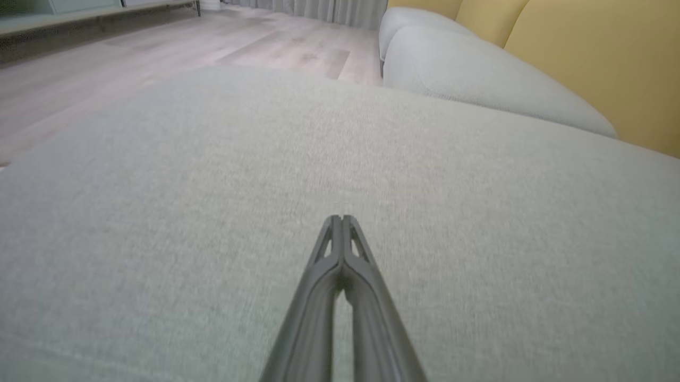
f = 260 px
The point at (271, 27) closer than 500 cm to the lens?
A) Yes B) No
A

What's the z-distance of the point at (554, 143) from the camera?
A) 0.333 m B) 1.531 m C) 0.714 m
A

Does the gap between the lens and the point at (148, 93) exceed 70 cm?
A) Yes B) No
B

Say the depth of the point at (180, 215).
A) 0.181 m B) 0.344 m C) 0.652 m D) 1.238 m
A

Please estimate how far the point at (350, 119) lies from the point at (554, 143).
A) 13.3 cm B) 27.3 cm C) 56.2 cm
B

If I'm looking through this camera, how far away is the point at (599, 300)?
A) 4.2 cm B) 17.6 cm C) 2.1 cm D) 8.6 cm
B

